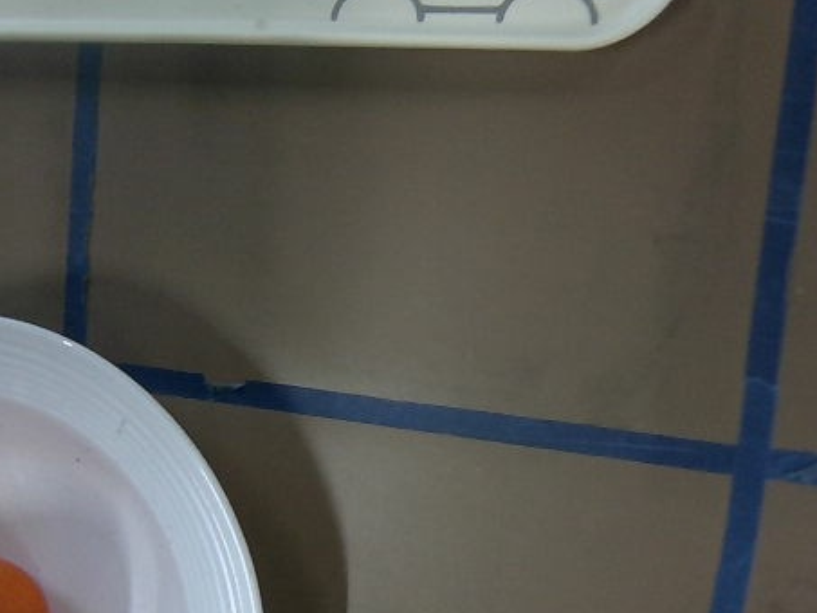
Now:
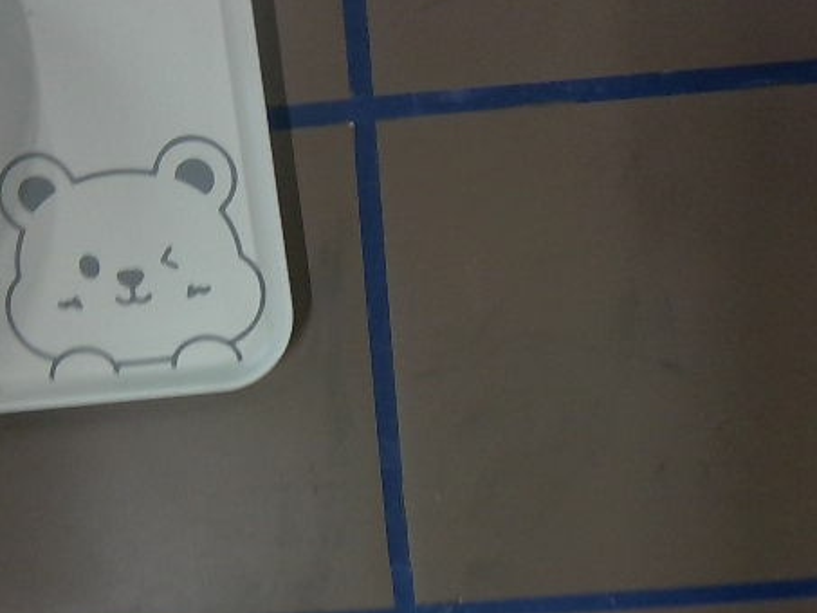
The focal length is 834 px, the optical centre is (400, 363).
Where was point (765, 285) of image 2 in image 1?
out of view
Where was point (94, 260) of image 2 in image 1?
out of view
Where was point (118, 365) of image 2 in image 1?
[423, 9]
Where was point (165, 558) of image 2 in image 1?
[420, 303]
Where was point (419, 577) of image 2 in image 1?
[788, 404]
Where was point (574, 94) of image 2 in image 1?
out of view
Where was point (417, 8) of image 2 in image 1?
out of view
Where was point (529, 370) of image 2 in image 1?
out of view
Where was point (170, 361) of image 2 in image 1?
[495, 13]
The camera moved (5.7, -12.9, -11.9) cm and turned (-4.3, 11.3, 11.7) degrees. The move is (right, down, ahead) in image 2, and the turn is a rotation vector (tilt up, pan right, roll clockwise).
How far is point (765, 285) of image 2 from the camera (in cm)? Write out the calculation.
Match in image 1: out of view, so can't triangulate
Depth ≈ 37.0 cm
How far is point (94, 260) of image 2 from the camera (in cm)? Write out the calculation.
Match in image 1: out of view, so can't triangulate
Depth ≈ 36.8 cm
